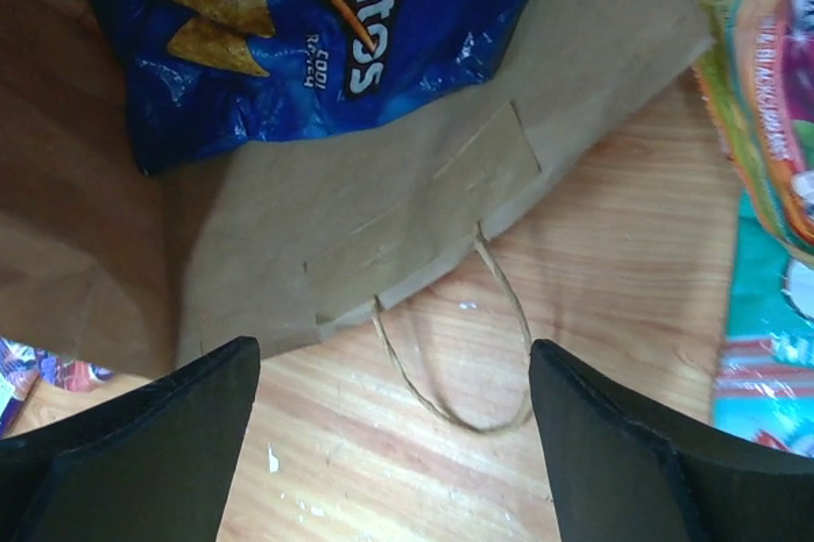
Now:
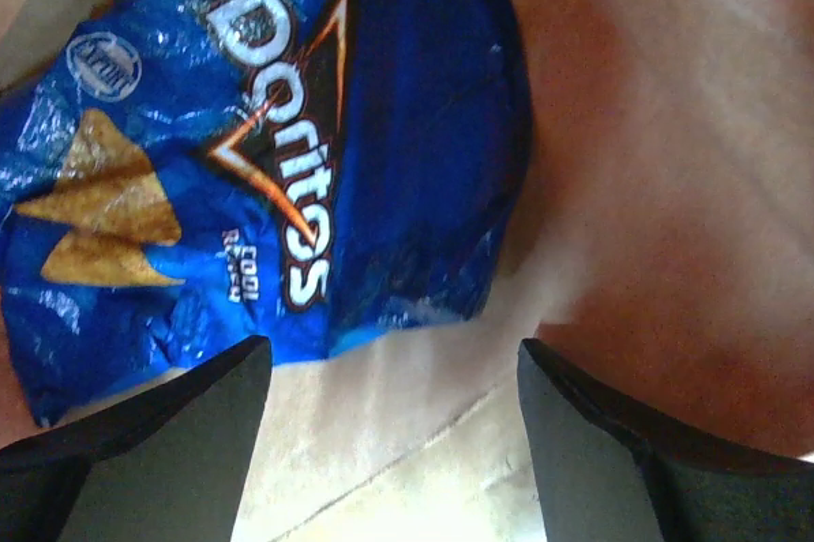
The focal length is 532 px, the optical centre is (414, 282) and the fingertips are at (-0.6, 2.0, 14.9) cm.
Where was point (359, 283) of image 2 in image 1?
[405, 72]
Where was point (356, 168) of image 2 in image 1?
out of view
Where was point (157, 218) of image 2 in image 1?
[258, 18]
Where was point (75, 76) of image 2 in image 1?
out of view
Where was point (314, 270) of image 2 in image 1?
[371, 69]
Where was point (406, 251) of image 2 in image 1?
[444, 47]
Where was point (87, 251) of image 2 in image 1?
[204, 34]
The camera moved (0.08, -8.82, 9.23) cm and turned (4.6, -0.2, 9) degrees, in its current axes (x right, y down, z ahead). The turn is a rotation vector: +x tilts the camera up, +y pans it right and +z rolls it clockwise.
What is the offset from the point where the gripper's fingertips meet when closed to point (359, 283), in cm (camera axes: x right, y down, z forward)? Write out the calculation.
Match in image 1: (405, 72)
Lens distortion: small
Without the rotation = (405, 72) rotated by (-4.6, 0.2, -9) degrees = (379, 124)
Parallax in y = 124 - 283 = -159 px
Pixels from centre = 124 - 282 = -158 px
Depth = (focal length · move down - pixels from centre · move ahead) / parallax = (532 · (-8.82) - (-158) · 9.23) / (-159) = (-4692.24 - (-1458.34)) / (-159) = -3233.9 / (-159) = 20.3 cm
Right of the camera = (x - centre x) · depth / focal length = (359 - 414) · 20.3 / 532 = -2.1 cm
Down from the camera = (y - centre y) · depth / focal length = (283 - 282) · 20.3 / 532 = 0.0 cm
From the fingertips = (right, down, depth) - fingertips = (-2.1, 0.0, 20.3) - (-0.6, 2.0, 14.9) = (-1.5, -2.0, 5.4) cm
Between the fingers? no
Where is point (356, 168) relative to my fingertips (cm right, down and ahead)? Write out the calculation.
Match in image 1: out of view, so can't triangulate
Estimated depth ≈ 19.9 cm
Right of the camera = (x - centre x) · depth / focal length = (356 - 414) · 19.9 / 532 = -2.2 cm
Down from the camera = (y - centre y) · depth / focal length = (168 - 282) · 19.9 / 532 = -4.3 cm
From the fingertips = (right, down, depth) - fingertips = (-2.2, -4.3, 19.9) - (-0.6, 2.0, 14.9) = (-1.6, -6.3, 5.0) cm
Between the fingers? no
